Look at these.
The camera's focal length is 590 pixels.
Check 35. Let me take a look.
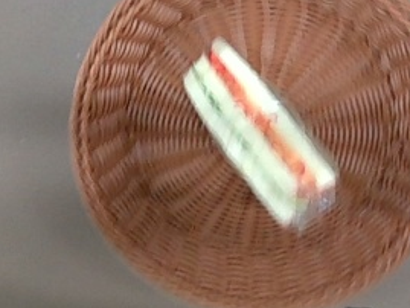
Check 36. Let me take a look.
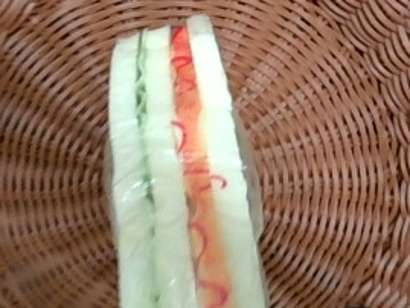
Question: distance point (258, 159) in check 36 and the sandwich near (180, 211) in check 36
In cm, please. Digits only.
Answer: 8.6

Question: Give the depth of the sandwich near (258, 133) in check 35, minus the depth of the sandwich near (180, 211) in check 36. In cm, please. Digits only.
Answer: 19.2

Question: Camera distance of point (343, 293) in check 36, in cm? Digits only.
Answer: 30.6

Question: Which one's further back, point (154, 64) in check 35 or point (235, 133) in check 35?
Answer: point (154, 64) in check 35

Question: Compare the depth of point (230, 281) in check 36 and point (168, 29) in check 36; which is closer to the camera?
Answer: point (230, 281) in check 36

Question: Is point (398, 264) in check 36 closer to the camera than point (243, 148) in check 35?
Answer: yes

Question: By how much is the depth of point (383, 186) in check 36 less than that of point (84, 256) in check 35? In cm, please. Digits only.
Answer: 24.0

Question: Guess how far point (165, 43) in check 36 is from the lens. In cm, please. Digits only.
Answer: 24.6

